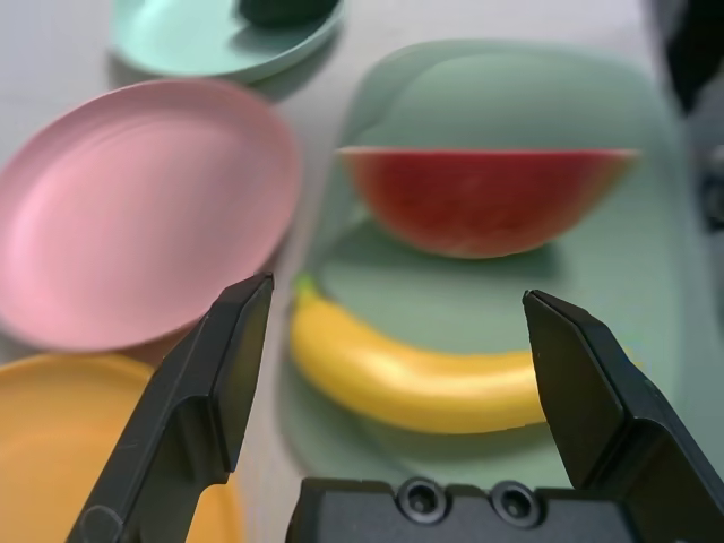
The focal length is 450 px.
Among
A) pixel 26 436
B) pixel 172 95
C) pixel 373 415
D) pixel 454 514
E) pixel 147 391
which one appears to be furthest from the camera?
pixel 172 95

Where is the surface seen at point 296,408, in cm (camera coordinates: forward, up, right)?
(20.9, -6.3, -3.0)

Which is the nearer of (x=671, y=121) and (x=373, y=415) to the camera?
(x=373, y=415)

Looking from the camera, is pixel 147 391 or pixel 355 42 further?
pixel 355 42

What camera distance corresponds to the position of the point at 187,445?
0.264ft

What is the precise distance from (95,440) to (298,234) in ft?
0.47

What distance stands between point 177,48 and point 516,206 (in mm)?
299

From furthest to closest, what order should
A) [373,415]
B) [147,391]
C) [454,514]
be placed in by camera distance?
[373,415], [147,391], [454,514]

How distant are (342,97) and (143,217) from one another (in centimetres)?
15.3

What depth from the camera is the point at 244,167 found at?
27.5 cm

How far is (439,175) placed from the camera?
0.19 metres

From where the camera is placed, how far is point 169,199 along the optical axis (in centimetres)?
27.3

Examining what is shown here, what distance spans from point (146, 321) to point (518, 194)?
19.4 centimetres

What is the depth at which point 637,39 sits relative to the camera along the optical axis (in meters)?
0.30

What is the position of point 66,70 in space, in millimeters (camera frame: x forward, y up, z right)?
(364, 167, -243)

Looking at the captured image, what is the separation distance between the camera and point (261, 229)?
252mm

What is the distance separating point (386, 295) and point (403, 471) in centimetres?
8.2

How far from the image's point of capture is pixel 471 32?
333 mm

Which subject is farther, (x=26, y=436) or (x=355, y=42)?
(x=355, y=42)

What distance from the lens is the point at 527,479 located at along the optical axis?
181 millimetres

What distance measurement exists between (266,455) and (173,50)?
31.3 cm

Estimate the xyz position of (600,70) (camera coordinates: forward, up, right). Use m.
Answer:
(0.291, 0.133, 0.156)

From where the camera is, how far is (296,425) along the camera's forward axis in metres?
0.20
